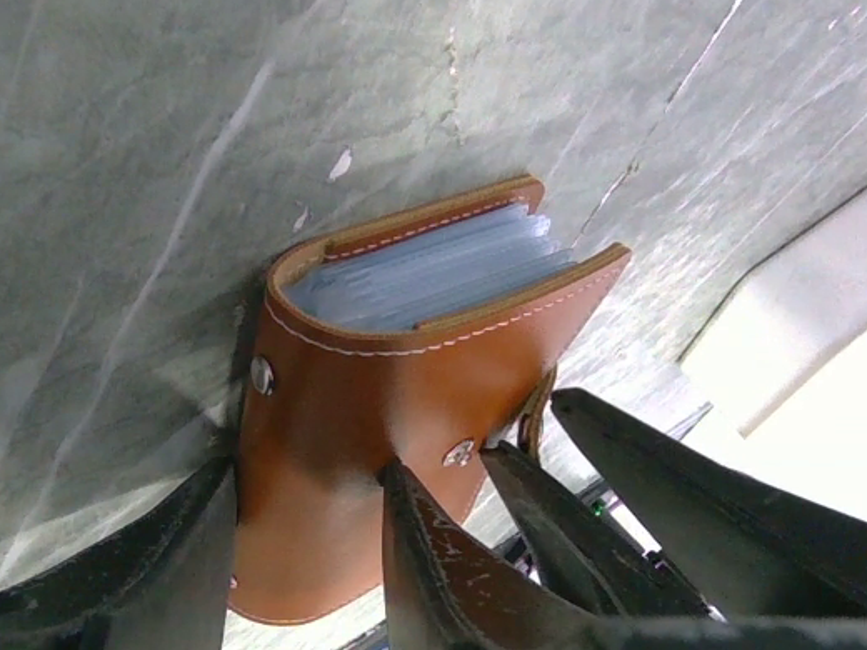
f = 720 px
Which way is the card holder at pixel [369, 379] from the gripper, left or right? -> Right, judging by the image.
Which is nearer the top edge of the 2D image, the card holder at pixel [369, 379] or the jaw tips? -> The card holder at pixel [369, 379] is nearer the top of the 2D image than the jaw tips.
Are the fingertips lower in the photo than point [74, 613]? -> No.
